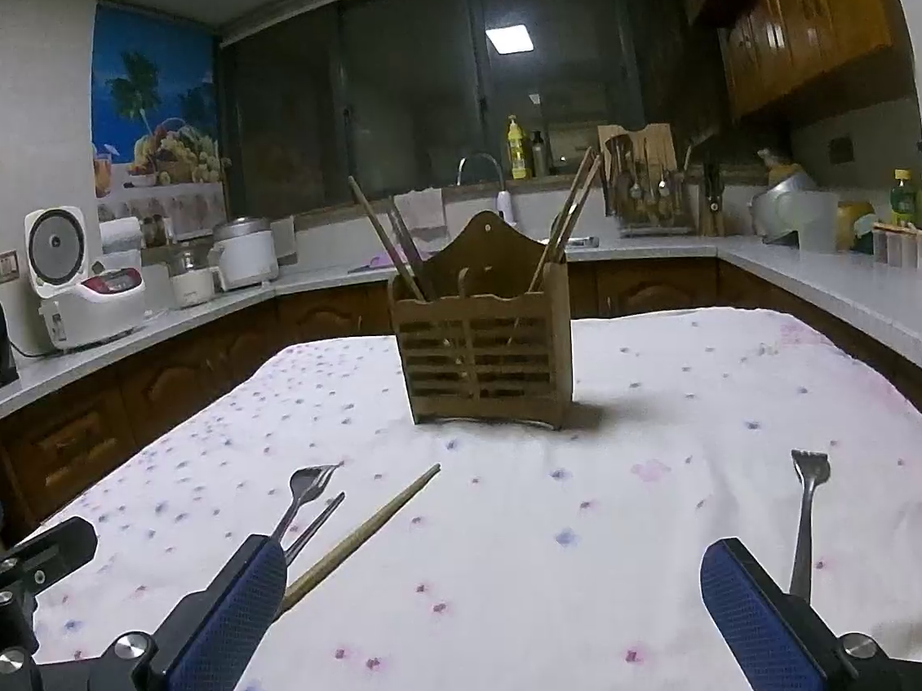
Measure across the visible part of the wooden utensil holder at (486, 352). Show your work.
True span ≈ 18.8 cm
Opposite edges: (475, 216), (484, 418)
Span in pixels = sqrt((484 - 475)^2 + (418 - 216)^2) = 202 px
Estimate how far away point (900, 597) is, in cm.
17.1
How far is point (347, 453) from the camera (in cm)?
41.7
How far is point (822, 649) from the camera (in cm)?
6.2
